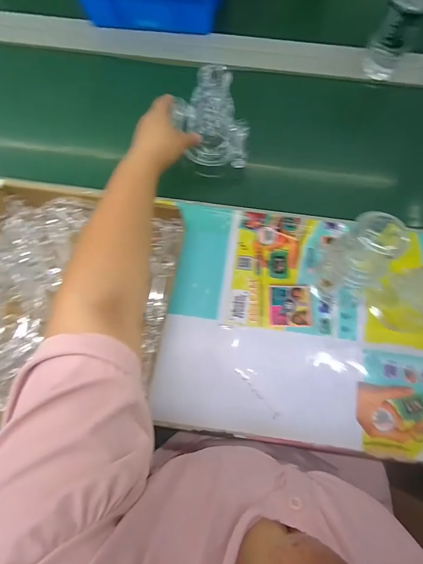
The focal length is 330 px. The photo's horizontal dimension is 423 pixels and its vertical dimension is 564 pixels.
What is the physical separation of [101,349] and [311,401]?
298 mm

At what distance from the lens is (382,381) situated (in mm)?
437

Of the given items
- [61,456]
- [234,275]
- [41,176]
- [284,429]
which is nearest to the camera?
[61,456]

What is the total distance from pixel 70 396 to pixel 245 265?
308 millimetres

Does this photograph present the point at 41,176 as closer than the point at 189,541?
No

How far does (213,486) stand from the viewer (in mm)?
291

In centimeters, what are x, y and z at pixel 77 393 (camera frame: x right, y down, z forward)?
(-10.1, 8.5, 25.6)

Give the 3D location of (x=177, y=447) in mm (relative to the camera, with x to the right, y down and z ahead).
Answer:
(-51, 267, 529)

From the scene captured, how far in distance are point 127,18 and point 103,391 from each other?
2.299ft

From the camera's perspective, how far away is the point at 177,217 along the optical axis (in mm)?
479

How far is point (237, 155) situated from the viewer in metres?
0.532

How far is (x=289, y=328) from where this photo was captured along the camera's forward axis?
466 mm

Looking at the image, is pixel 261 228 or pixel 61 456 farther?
pixel 261 228

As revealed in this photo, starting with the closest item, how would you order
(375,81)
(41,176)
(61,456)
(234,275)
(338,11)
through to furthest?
(61,456) → (234,275) → (375,81) → (338,11) → (41,176)

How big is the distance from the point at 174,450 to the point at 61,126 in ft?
4.689

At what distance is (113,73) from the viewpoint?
53.77 inches

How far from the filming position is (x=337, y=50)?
0.635 metres

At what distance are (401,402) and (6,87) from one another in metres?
1.572

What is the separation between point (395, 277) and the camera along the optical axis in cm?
39.8

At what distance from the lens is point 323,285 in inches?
18.53

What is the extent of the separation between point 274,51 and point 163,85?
77.1 centimetres

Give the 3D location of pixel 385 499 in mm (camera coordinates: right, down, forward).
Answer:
(282, 352, 504)
